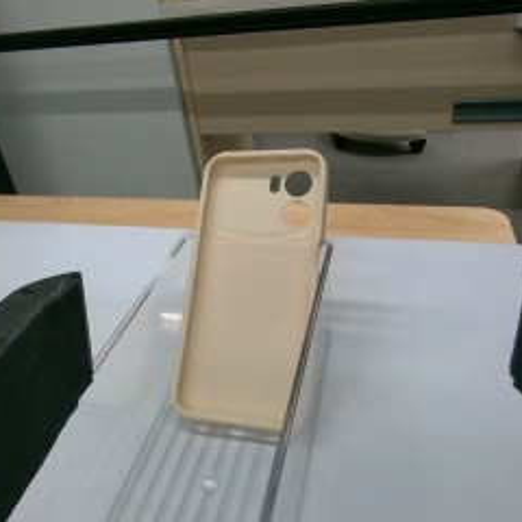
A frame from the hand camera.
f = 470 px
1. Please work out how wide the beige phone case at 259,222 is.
7.8 centimetres
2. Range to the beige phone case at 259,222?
29.9 centimetres
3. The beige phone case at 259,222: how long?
16.7 centimetres
